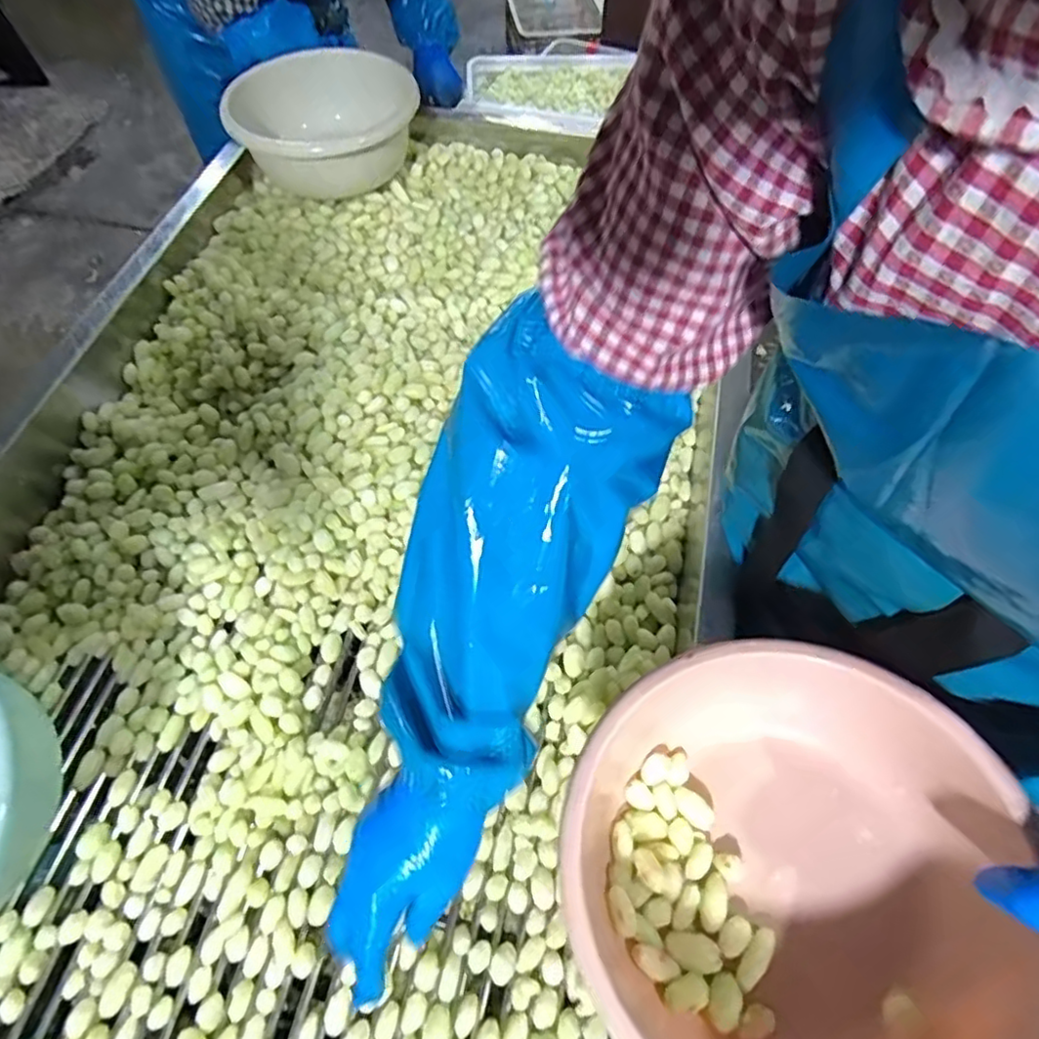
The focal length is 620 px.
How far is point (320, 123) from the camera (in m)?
0.765
